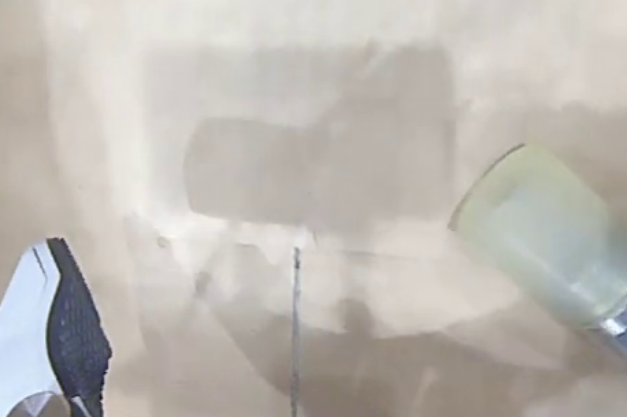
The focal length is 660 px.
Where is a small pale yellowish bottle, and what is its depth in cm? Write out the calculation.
Location: (566, 246)
Edge pixels: (552, 312), (625, 220)
Apparent size = sqrt((625 - 552)**2 + (312 - 220)**2) = 117 px
Actual size ~ 2.6 cm
Distance = focal length * actual size / apparent size = 660 * 2.6 / 117 = 14.7 cm
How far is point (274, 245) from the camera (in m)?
0.157
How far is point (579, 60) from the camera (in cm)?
13.8
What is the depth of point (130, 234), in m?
0.160
